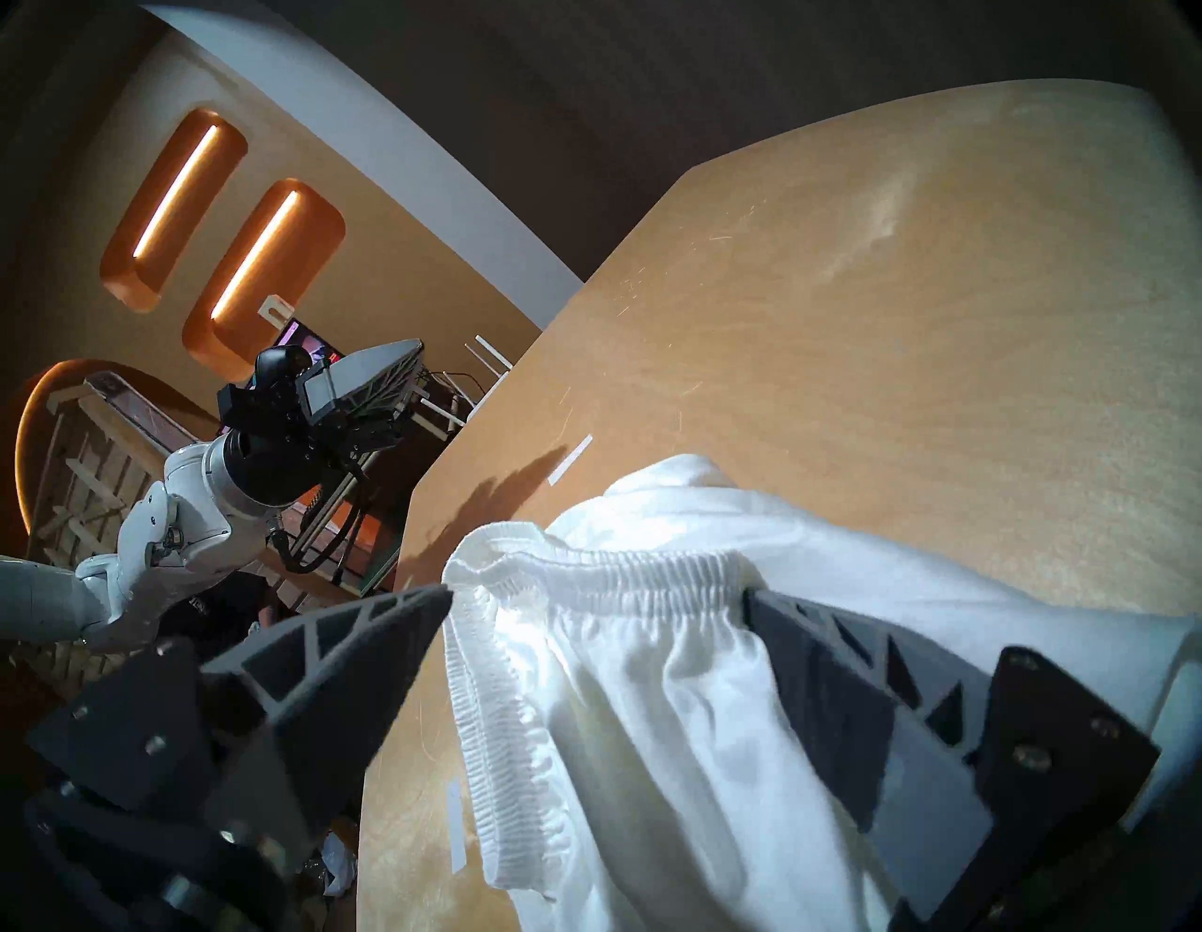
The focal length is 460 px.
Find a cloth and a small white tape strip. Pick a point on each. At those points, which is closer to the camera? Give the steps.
Cloth: at (644, 788), depth ≈ 10.7 cm
Small white tape strip: at (586, 441), depth ≈ 32.0 cm
Comparison: 10.7 < 32.0
Answer: cloth
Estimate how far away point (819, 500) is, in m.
0.154
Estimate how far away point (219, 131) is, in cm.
145.5
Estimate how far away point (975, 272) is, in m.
0.152
